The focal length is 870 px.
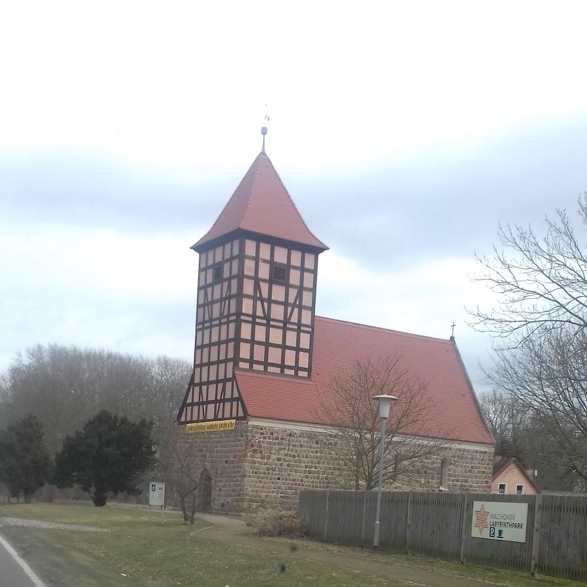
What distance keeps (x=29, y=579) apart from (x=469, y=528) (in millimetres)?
9283

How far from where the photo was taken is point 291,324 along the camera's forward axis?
40281 mm

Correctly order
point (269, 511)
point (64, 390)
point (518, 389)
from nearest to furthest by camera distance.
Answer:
1. point (518, 389)
2. point (269, 511)
3. point (64, 390)

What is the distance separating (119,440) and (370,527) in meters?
19.4

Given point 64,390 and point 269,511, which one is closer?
point 269,511

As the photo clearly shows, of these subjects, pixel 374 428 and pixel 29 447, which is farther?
pixel 29 447

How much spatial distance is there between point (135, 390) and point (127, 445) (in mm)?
30891

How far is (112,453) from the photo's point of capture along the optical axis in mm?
38156

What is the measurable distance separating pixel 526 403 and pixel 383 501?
4297mm

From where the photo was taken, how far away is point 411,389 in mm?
39094

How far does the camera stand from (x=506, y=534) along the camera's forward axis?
17.1m

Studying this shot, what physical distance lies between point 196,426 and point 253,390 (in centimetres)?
442

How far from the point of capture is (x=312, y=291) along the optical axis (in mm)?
41281

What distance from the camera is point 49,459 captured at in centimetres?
4028

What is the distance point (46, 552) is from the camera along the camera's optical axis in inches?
687

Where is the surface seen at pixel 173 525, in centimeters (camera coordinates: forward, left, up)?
(2888, 398, -771)

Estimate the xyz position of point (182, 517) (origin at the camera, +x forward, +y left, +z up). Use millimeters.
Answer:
(33312, 4266, -8596)

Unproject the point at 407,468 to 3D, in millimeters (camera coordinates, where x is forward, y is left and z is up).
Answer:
(33125, -4367, -6681)

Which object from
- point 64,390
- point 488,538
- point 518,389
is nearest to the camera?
point 488,538

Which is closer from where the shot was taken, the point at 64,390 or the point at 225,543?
the point at 225,543

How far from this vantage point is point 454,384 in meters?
46.3

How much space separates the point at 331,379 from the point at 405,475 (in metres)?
5.65

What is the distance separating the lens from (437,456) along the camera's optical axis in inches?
1667
